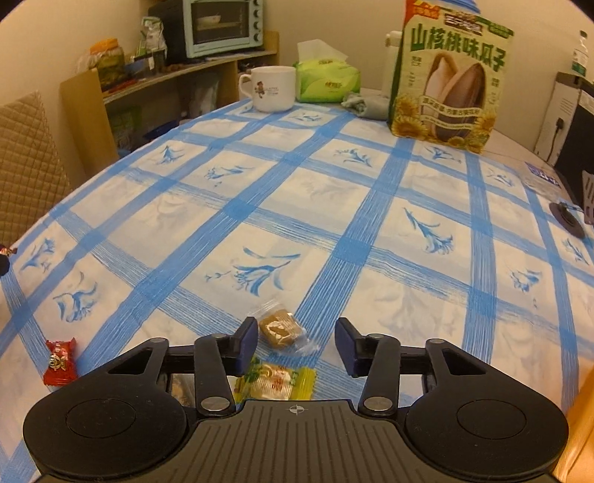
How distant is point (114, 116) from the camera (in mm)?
850

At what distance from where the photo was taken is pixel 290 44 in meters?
1.013

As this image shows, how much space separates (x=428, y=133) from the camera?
1.298 feet

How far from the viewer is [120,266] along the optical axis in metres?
0.207

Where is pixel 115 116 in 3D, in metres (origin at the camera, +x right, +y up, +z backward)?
(-0.743, 0.578, -0.852)

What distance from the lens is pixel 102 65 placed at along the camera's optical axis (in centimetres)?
60.2

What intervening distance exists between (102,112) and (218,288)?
2.434 feet

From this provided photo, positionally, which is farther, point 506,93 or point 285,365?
point 506,93

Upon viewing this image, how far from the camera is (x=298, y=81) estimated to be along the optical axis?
483mm

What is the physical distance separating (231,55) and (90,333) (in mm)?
1158

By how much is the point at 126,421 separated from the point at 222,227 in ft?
0.687

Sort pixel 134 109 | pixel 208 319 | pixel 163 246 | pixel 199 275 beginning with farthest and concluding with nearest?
1. pixel 134 109
2. pixel 163 246
3. pixel 199 275
4. pixel 208 319

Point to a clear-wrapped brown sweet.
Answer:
(281, 328)

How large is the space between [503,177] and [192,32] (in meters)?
1.083

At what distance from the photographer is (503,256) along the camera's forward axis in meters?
0.225

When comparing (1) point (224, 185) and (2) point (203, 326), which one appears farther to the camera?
(1) point (224, 185)

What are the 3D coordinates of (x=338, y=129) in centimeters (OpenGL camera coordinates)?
(6.5, 20.1, -40.4)

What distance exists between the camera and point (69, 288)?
18.8 cm
